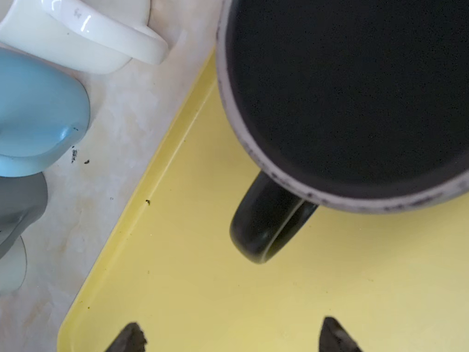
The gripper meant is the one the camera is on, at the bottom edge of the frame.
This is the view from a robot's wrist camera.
how far is the black mug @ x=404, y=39 away from the gripper tips
Report lengths in cm. Return JSON. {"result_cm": 8.9}
